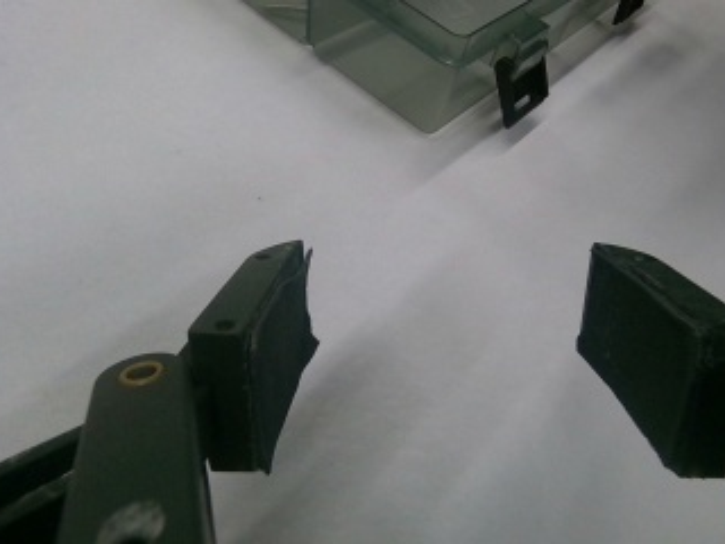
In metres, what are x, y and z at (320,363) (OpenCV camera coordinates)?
(-0.011, 0.024, 0.132)

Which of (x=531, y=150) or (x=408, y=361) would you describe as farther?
(x=531, y=150)

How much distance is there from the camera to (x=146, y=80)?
0.179m

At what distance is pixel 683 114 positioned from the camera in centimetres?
21.4

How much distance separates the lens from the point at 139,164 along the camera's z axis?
159 mm

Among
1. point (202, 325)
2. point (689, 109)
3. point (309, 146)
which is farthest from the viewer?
point (689, 109)

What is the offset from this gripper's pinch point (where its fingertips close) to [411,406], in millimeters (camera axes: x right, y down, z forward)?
(-5, 33, 18)

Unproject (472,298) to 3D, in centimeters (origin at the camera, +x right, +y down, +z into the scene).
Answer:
(3.4, 0.8, 14.9)

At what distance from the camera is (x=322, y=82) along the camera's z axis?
19.1 centimetres

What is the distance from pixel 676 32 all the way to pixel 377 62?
19.0 cm

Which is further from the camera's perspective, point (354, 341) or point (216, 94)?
point (216, 94)

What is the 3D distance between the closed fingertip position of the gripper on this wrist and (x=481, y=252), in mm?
53

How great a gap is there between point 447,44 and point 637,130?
107 millimetres

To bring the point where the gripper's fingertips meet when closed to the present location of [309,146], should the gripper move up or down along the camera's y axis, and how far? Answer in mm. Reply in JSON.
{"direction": "up", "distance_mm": 46}

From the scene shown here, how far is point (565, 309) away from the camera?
0.494 ft

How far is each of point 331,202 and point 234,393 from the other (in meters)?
0.100

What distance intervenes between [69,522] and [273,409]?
0.034 metres

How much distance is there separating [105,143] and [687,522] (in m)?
0.201

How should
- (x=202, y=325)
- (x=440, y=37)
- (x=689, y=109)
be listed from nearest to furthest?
1. (x=202, y=325)
2. (x=440, y=37)
3. (x=689, y=109)

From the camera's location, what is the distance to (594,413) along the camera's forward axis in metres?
0.134

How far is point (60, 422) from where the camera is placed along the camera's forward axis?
11.7 cm

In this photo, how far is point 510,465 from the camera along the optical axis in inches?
4.87

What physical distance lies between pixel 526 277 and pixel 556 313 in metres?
0.015

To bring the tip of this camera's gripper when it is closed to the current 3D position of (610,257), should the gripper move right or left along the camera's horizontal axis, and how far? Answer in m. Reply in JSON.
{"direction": "right", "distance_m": 0.026}

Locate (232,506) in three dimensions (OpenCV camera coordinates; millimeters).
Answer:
(-29, 53, 112)

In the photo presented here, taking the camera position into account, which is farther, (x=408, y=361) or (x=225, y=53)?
(x=225, y=53)

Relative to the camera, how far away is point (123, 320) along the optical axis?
132 millimetres
